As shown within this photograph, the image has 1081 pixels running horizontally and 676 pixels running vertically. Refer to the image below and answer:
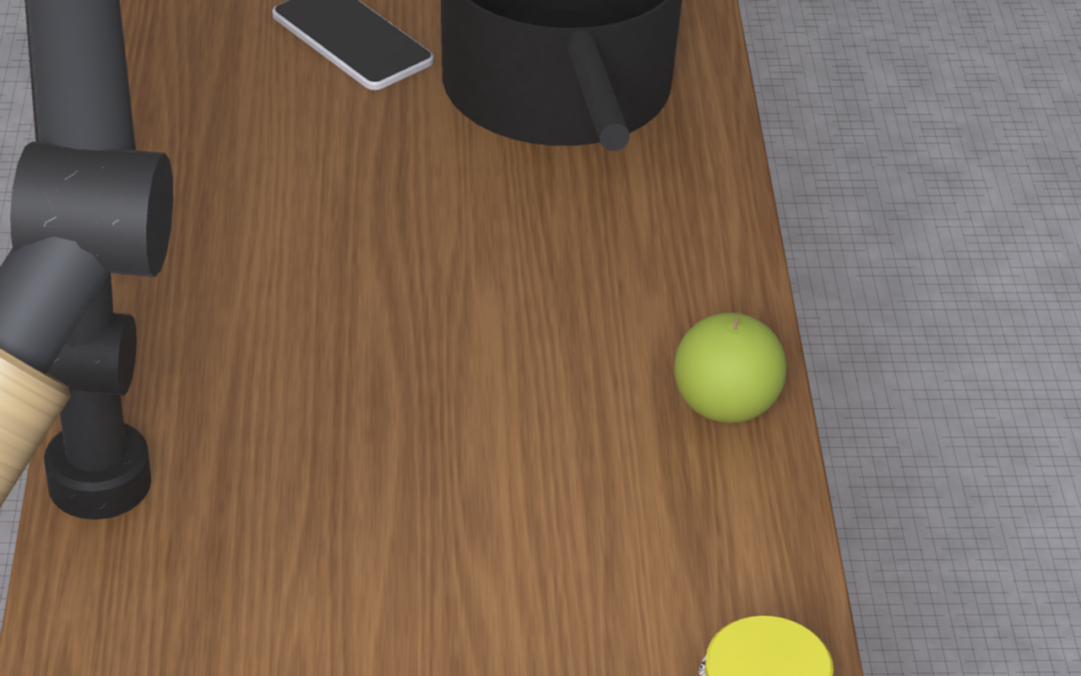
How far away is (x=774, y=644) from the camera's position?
139.7cm

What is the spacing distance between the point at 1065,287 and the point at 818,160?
366mm

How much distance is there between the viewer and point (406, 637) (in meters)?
1.524

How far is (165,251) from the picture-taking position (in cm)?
102.6

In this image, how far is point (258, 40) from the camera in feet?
6.602

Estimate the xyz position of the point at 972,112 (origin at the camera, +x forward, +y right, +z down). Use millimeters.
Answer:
(3115, 569, -296)

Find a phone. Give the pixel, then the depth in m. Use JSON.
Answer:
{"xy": [355, 40], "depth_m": 2.004}

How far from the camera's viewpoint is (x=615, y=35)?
185.4cm

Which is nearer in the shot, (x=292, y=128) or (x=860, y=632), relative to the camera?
(x=292, y=128)

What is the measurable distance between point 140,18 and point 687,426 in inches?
26.04

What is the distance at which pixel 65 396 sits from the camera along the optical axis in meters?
0.995

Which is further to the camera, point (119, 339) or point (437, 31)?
point (437, 31)

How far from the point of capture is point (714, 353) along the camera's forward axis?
163.9cm

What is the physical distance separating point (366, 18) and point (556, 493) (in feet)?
1.897

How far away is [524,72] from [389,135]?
0.128 m

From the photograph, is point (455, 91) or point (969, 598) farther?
point (969, 598)

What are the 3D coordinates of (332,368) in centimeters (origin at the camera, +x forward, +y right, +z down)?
(171.1, -15.1, 2.2)

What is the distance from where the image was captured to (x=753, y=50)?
3202 mm
